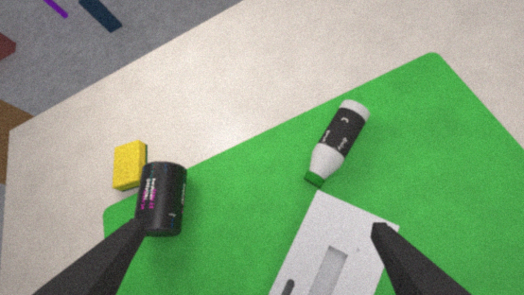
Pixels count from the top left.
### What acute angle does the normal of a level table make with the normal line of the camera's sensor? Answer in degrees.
29°.

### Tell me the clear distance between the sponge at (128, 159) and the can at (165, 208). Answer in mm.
26mm.

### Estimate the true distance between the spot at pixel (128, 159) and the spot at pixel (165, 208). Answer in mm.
164mm.

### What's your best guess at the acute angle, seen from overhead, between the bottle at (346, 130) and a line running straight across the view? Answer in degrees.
56°.

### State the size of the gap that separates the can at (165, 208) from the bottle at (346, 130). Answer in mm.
199mm.

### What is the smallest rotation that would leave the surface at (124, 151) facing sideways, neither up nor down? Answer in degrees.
90°.

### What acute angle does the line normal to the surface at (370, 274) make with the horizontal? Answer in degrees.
90°.

